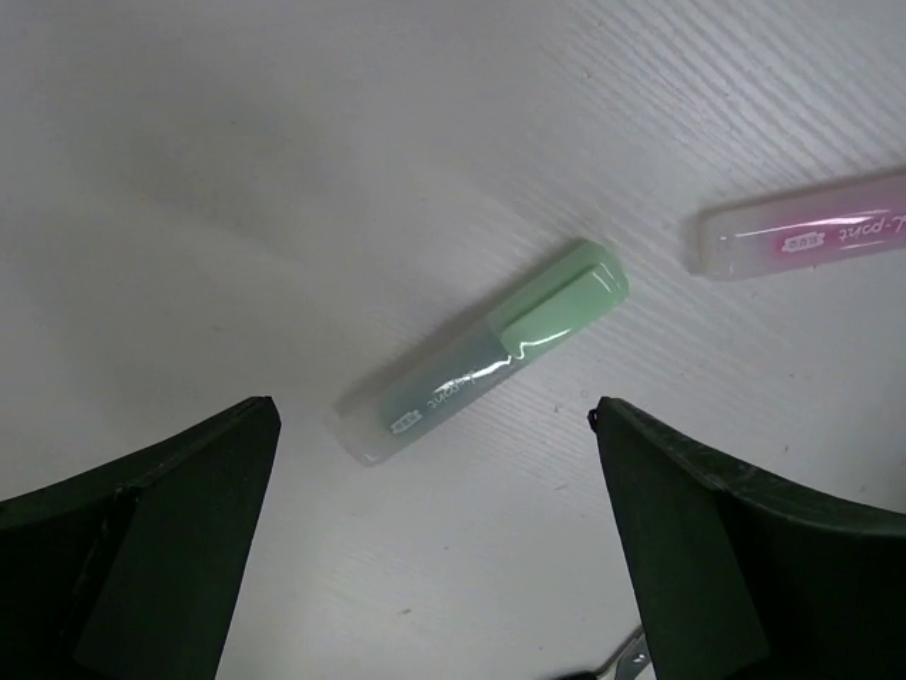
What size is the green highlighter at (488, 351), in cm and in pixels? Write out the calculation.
True size ≈ 12.5 cm
Endpoints: (349, 450), (617, 261)
Size in pixels = √((617 - 349)² + (450 - 261)²) = 328 px
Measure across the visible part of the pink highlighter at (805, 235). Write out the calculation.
True size ≈ 2.4 cm
Endpoints: (797, 192), (811, 265)
Size in pixels = √((811 - 797)² + (265 - 192)²) = 74 px
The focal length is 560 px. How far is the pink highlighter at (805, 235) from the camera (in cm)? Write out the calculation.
Distance from the camera = focal length × true size / size in pixels = 560 × 2.4 / 74 = 18.2 cm
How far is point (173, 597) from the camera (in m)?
0.10
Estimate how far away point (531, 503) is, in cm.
23.5
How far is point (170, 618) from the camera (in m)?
0.10
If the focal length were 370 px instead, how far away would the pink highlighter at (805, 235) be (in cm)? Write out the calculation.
Distance from the camera = focal length × true size / size in pixels = 370 × 2.4 / 74 = 12.0 cm
